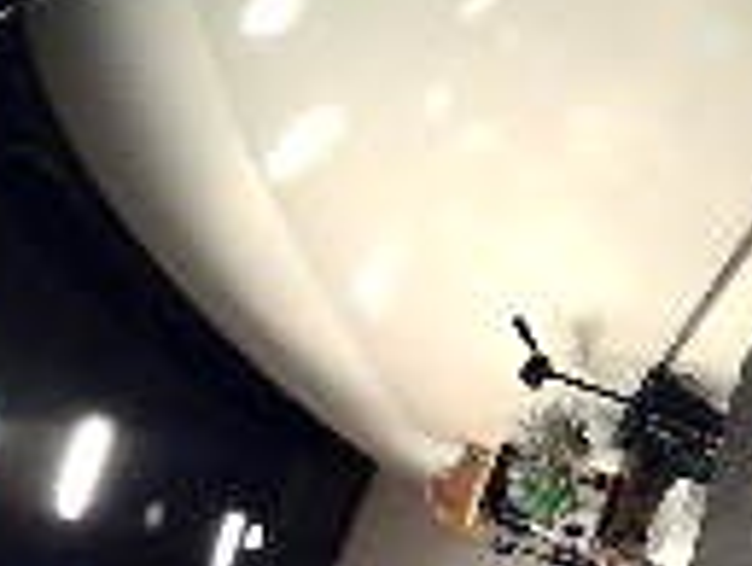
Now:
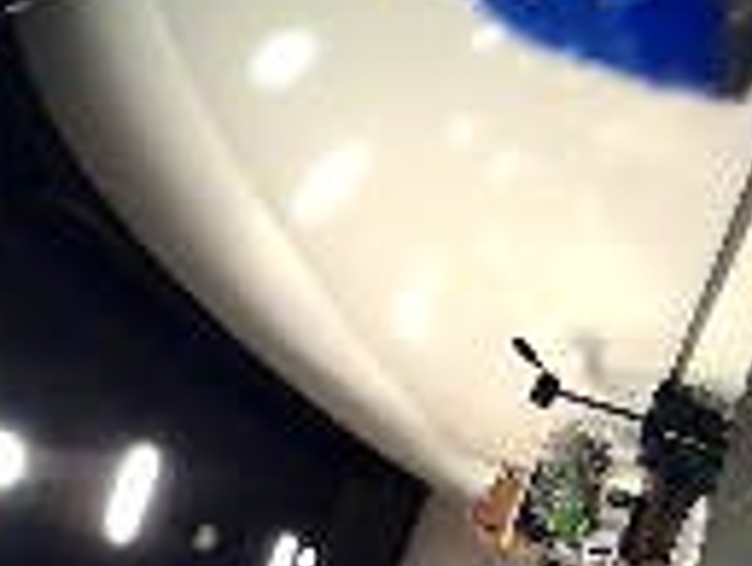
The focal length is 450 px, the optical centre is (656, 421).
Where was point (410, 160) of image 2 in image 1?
[432, 131]
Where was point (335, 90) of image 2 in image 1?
[362, 51]
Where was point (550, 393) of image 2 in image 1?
[541, 375]
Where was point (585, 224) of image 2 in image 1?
[607, 213]
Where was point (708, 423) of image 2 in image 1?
[694, 408]
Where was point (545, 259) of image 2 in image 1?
[556, 242]
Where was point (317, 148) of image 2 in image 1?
[328, 109]
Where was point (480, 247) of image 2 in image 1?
[489, 225]
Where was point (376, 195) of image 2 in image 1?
[384, 162]
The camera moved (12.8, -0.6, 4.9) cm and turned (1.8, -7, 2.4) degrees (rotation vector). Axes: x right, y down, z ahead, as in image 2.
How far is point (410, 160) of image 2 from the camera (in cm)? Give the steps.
Match in image 1: (432, 131)
Lens distortion: too large to triangulate
Depth ≈ 79.1 cm
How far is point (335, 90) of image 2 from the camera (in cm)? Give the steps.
Match in image 1: (362, 51)
Lens distortion: too large to triangulate
Depth ≈ 63.8 cm
